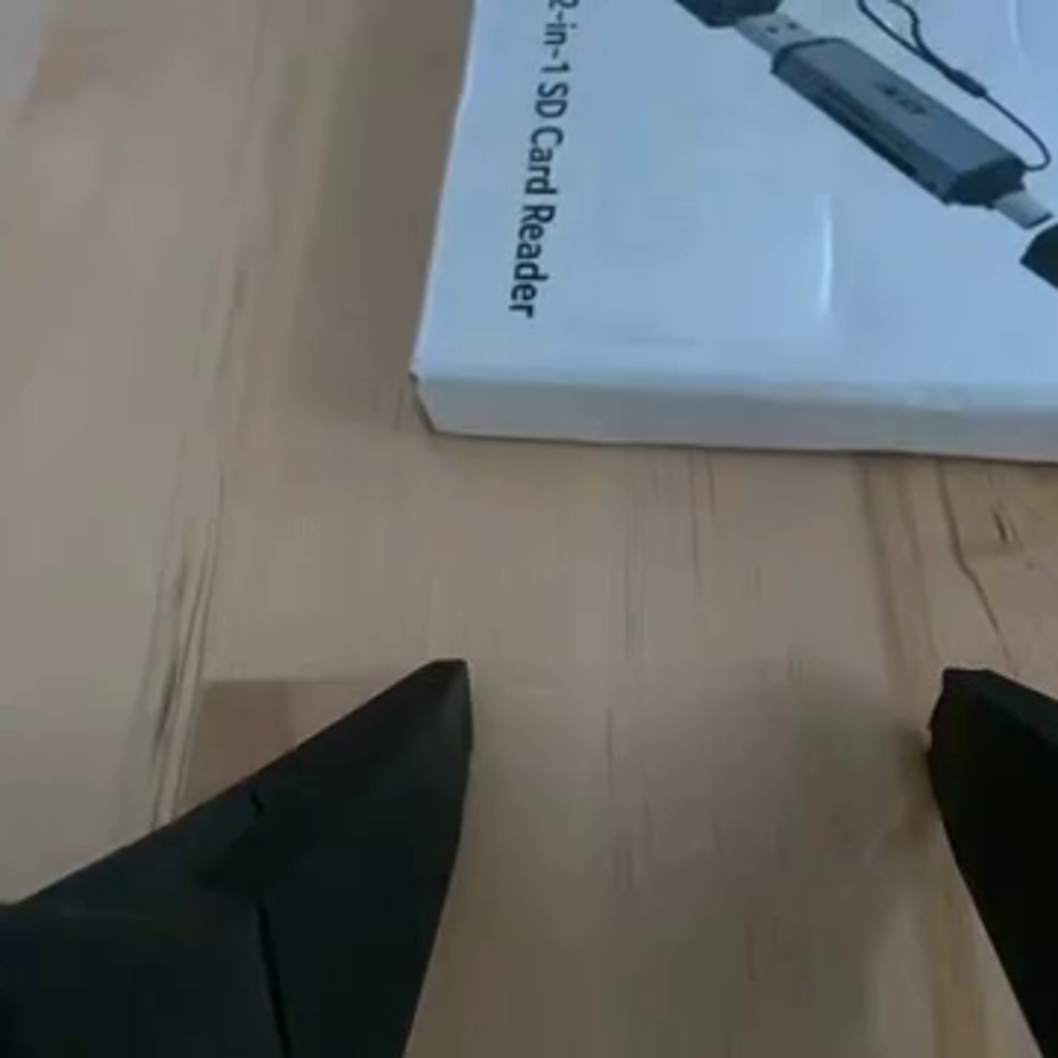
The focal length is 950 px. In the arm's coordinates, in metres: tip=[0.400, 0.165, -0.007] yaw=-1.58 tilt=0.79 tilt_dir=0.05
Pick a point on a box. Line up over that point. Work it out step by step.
Box: pixel (897, 224)
Spot straight below the gripper: (707, 702)
Offset right in the image ≈ 0.025 m
Offset up in the image ≈ 0.056 m
Image right, in the arm's axes = (cos(yaw), sin(yaw)) = (cos(-1.58), sin(-1.58)) = (-0.009, -1.000)
Image up, in the arm's axes = (-sin(yaw), cos(yaw)) = (1.000, -0.009)
Move = offset right · image right + offset up · image up = 0.025 · (-0.009, -1.000) + 0.056 · (1.000, -0.009) = (0.056, -0.026) m
New position = tip + move = (0.400, 0.165) + (0.056, -0.026) = (0.456, 0.139) m
Length of the move = √(0.056² + (-0.026)²) = 0.062 m
Already lined up (within 0.02 m)? 0.062 ≥ 0.02, so no
